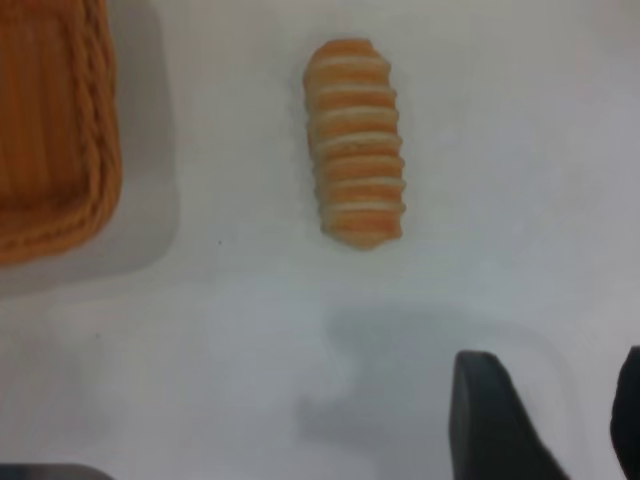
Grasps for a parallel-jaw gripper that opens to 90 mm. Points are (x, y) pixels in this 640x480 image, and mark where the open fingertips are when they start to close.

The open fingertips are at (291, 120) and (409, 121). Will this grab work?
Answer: Yes

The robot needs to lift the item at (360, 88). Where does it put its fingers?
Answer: [[294, 151], [411, 141]]

